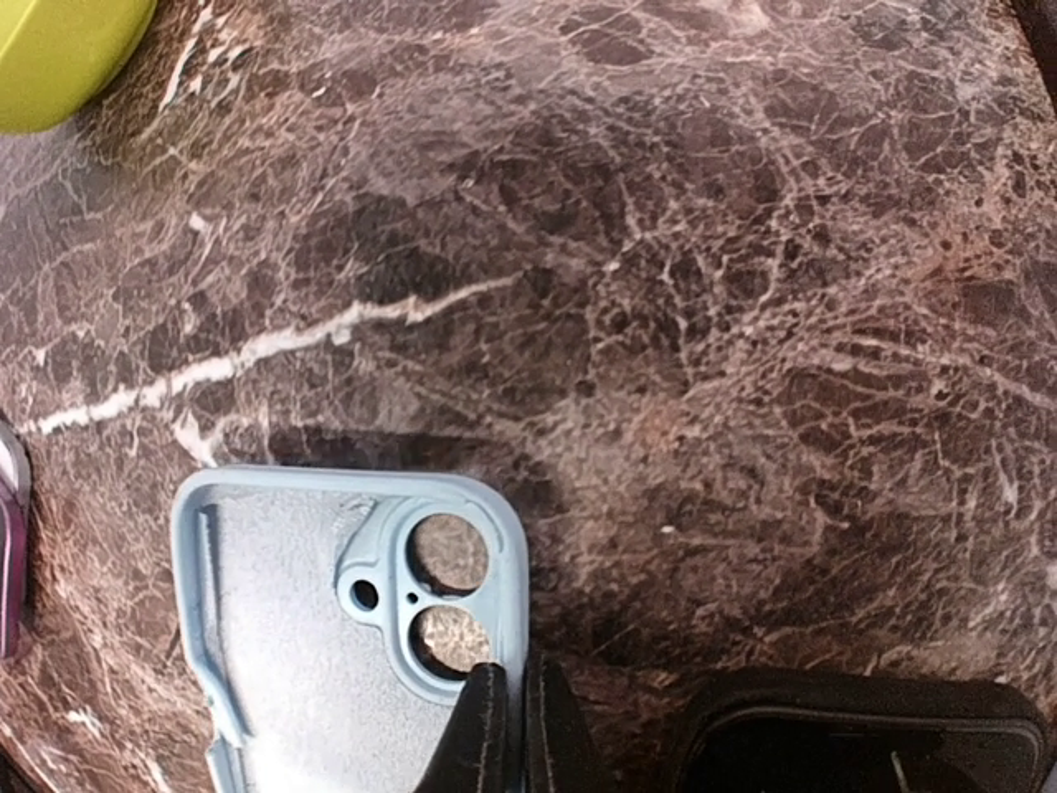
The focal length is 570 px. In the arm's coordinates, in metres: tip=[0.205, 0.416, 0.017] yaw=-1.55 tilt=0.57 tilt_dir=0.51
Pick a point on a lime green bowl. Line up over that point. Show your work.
Lime green bowl: at (71, 65)
Spot straight below the gripper: (515, 685)
Offset right in the image ≈ -0.136 m
Offset up in the image ≈ 0.157 m
Image right, in the arm's axes = (cos(yaw), sin(yaw)) = (cos(-1.55), sin(-1.55)) = (0.021, -1.000)
Image up, in the arm's axes = (-sin(yaw), cos(yaw)) = (1.000, 0.021)
Move = offset right × image right + offset up × image up = -0.136 × (0.021, -1.000) + 0.157 × (1.000, 0.021) = (0.154, 0.139) m
Target = tip + move = (0.205, 0.416) + (0.154, 0.139) = (0.359, 0.555) m
Distance to move = √(0.154² + 0.139²) = 0.207 m
Lined up before moving (within 0.02 m)? 0.207 ≥ 0.02, so no
